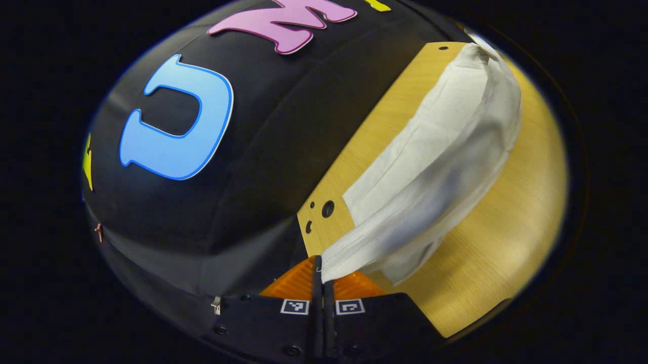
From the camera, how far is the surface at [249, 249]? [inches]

approximately 20 inches

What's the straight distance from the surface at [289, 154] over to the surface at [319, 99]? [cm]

approximately 19 centimeters

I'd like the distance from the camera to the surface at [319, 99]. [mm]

approximately 363 millimeters

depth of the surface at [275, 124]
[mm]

approximately 353 millimeters

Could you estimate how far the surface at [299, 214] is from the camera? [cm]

approximately 61 centimeters

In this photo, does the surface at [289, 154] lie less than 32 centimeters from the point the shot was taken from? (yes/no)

no

